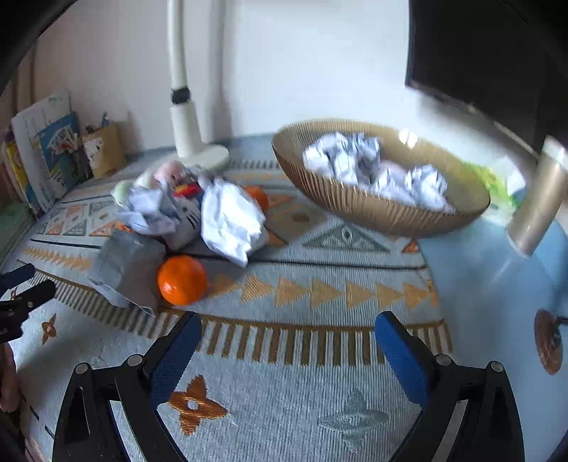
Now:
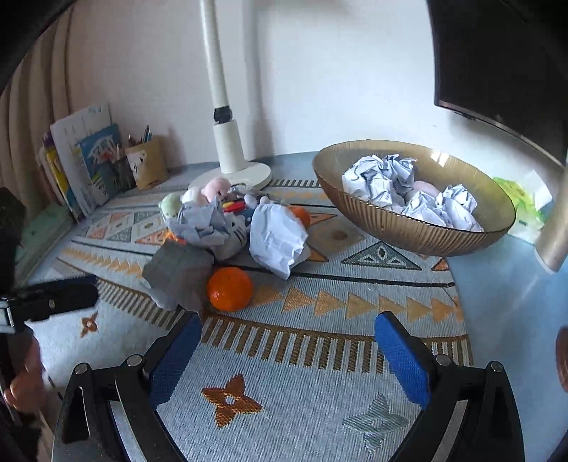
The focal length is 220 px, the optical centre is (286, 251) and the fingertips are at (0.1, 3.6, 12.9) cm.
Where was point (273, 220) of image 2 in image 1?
[226, 202]
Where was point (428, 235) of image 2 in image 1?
[397, 215]
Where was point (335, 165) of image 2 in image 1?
[296, 143]
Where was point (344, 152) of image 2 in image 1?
[305, 130]
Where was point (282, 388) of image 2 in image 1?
[247, 389]
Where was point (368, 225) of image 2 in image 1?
[332, 205]
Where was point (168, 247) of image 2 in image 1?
[116, 238]
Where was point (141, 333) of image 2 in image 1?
[97, 335]
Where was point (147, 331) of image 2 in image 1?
[103, 333]
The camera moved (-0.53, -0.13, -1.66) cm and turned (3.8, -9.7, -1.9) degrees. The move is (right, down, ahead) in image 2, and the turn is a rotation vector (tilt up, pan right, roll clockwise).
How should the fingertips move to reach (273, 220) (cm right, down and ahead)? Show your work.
Match in image 1: (226, 202)
Lens distortion: small
With the camera's turn undone = (226, 202) rotated by (-3.8, 9.7, 1.9) degrees = (266, 217)
Shift in x = 266 - 273 = -7 px, too small to triangulate
Depth by eye ≈ 18.1 cm
Right of the camera = (x - centre x) × depth / focal length = (273 - 286) × 18.1 / 220 = -1.1 cm
Down from the camera = (y - centre y) × depth / focal length = (220 - 251) × 18.1 / 220 = -2.6 cm
From the fingertips = (right, down, depth) - fingertips = (-1.1, -2.6, 18.1) - (0.1, 3.6, 12.9) = (-1.2, -6.2, 5.2) cm
Between the fingers? no
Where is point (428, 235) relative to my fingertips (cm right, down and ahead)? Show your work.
Match in image 1: (397, 215)
Lens distortion: too large to triangulate
Depth by eye ≈ 13.9 cm
Right of the camera ≈ 10.6 cm
Down from the camera ≈ -1.2 cm
From the fingertips = (right, down, depth) - fingertips = (10.6, -1.2, 13.9) - (0.1, 3.6, 12.9) = (10.5, -4.8, 1.0) cm
Between the fingers? no
